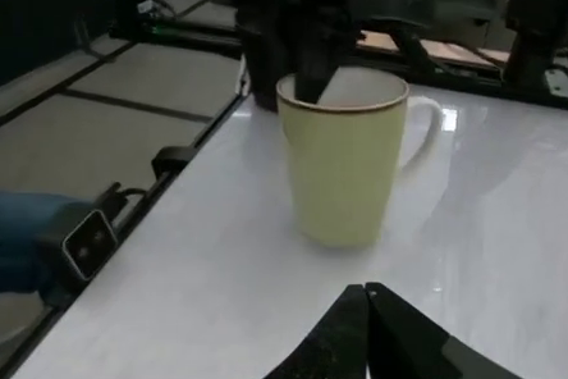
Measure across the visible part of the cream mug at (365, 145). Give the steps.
Real span ≈ 13.8 cm
Opposite edges: (353, 66), (379, 236)
Span in pixels = sqrt((379 - 353)^2 + (236 - 66)^2) = 172 px
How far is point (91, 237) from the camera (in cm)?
31.2
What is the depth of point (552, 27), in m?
0.496
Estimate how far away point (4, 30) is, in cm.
240.3
